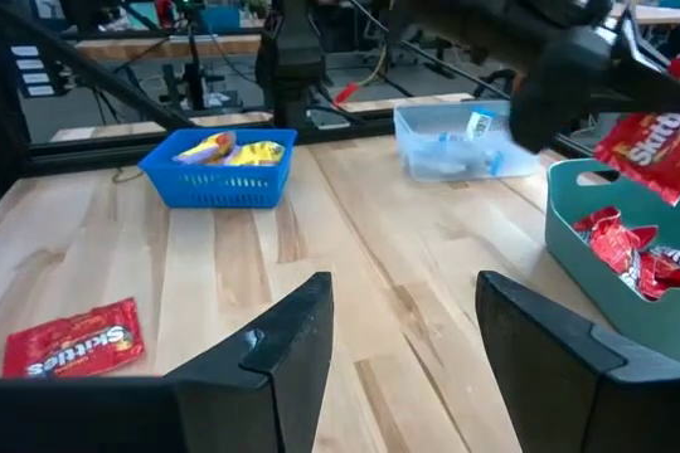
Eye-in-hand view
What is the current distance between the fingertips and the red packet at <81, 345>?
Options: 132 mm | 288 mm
288 mm
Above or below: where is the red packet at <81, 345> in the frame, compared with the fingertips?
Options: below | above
below
